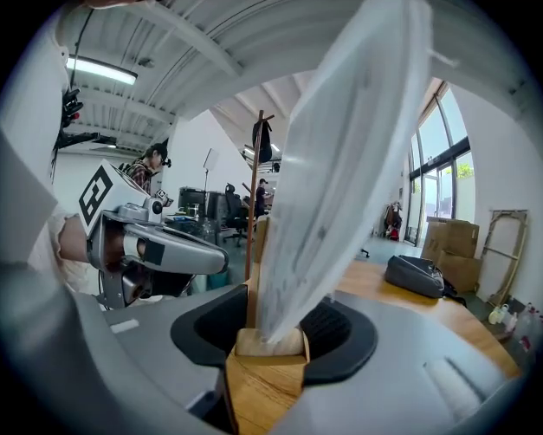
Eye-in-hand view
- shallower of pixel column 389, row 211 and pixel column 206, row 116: Pixel column 206, row 116.
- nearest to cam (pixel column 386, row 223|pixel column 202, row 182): Pixel column 202, row 182.
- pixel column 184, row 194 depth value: 2.35m.
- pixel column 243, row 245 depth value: 2.41m.
